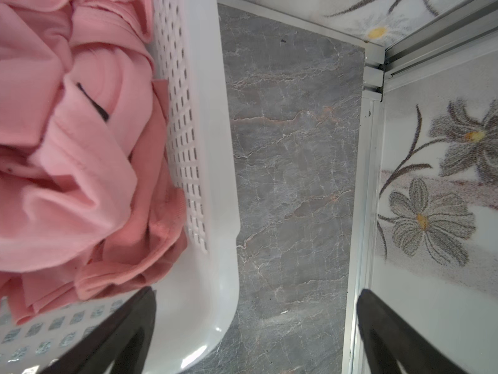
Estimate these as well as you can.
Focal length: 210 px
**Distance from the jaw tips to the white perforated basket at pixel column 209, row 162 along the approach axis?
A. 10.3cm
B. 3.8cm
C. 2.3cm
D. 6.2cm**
B.

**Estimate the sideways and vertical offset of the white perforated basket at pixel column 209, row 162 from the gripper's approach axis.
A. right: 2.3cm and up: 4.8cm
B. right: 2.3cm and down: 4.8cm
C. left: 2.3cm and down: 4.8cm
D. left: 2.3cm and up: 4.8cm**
D.

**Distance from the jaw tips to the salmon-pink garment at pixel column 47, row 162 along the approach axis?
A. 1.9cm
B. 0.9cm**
A.

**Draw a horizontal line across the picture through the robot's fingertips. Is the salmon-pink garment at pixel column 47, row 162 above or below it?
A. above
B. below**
A.

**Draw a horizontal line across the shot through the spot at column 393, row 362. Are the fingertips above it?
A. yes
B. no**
A.

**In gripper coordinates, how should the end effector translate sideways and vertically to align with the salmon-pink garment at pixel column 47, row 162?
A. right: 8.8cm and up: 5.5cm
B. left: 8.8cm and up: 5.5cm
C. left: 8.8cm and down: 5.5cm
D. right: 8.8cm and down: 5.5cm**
B.

